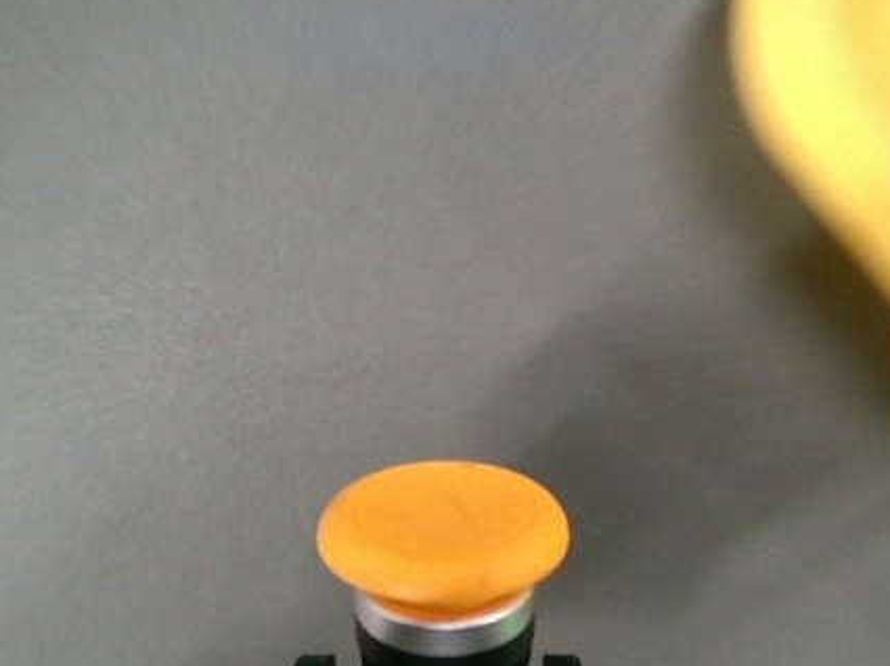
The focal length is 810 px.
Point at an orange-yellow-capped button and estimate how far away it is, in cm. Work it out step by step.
Pixel: (447, 539)
Edge pixels: (317, 538), (568, 538)
Size in pixels = 568 − 317 = 251 px
Real size ≈ 4.0 cm
Depth = focal length × real size / size in pixels = 810 × 4.0 / 251 = 12.9 cm
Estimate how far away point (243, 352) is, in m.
0.194
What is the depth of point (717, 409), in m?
0.198
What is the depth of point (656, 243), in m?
0.184
